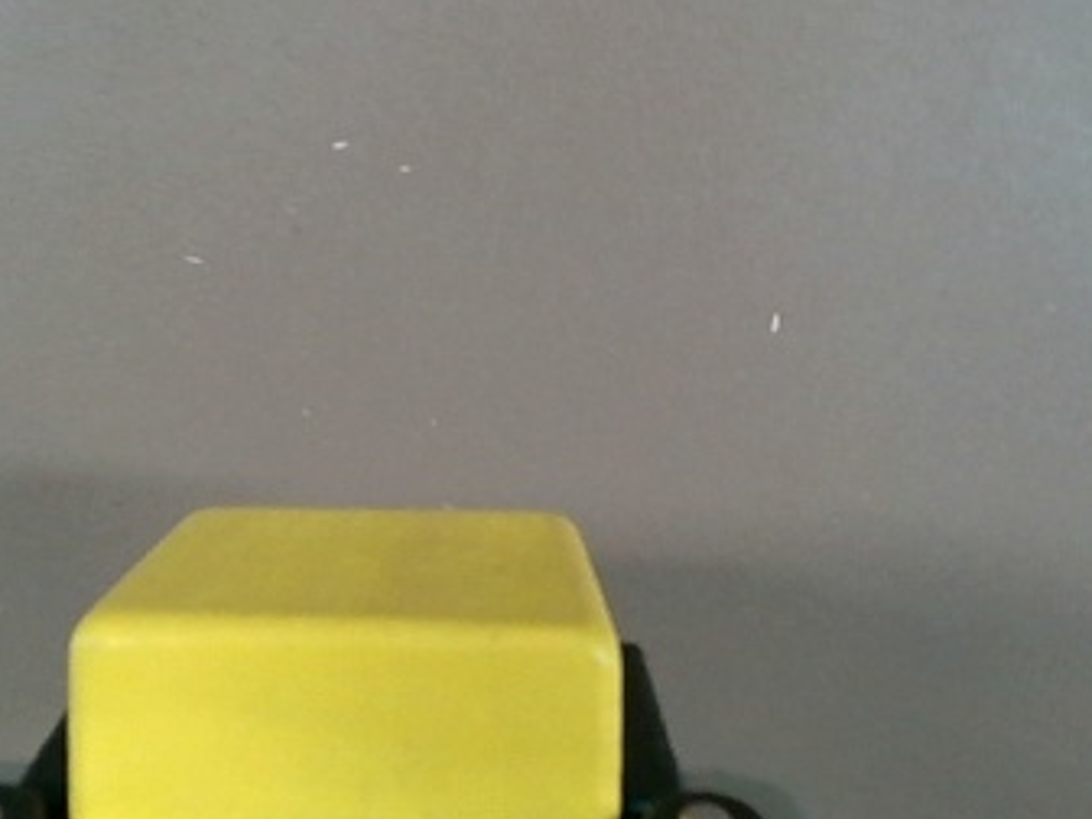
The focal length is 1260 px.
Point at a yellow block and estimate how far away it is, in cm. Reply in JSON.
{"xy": [346, 729], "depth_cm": 10.8}
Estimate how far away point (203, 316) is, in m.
0.238
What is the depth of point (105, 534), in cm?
23.9
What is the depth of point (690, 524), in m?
0.244
